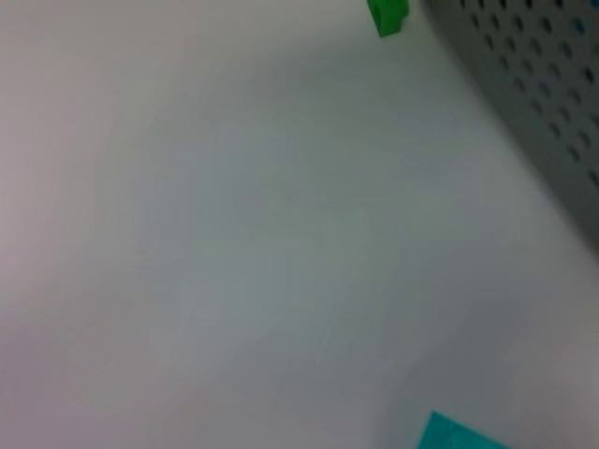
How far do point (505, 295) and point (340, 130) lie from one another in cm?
9.4

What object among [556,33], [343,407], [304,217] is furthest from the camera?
[304,217]

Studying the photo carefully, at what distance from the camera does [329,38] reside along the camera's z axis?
0.26 m

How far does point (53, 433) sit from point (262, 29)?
191mm

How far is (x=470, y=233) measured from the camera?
0.723 feet

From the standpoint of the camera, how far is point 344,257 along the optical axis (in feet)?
0.73

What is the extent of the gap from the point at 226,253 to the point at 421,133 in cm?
9.5

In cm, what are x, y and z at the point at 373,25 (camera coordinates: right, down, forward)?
(3.1, -9.1, 25.7)

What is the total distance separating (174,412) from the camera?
0.21m

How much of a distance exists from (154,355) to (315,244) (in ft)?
0.25

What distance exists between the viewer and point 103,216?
24.0 cm

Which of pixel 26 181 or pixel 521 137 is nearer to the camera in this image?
pixel 521 137

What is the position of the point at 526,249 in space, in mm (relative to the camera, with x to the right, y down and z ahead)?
(84, 8, 216)

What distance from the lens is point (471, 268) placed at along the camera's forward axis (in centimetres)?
21.6

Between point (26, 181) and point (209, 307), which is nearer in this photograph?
point (209, 307)

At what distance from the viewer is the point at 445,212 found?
8.83 inches

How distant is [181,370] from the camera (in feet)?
0.70

